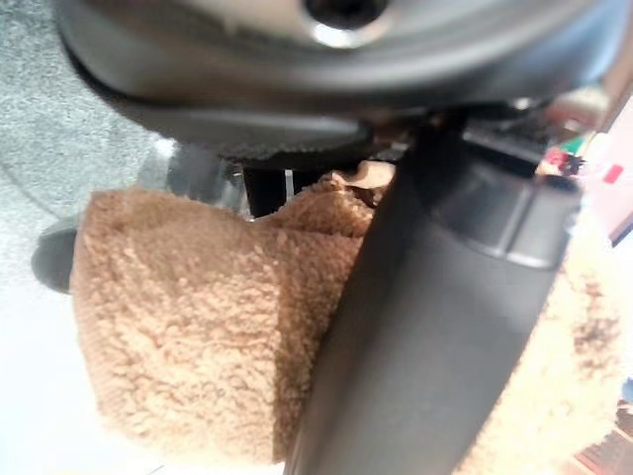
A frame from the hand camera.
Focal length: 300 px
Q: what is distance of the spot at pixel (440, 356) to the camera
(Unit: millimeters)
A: ~66 mm
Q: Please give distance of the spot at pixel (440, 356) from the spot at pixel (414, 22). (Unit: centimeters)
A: ~6.3 cm
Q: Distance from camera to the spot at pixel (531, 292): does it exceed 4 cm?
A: yes
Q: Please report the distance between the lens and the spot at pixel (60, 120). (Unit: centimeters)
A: ~42.4 cm
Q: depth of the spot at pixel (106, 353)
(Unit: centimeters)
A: ~7.5 cm
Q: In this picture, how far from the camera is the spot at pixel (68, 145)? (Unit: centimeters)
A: ~44.5 cm
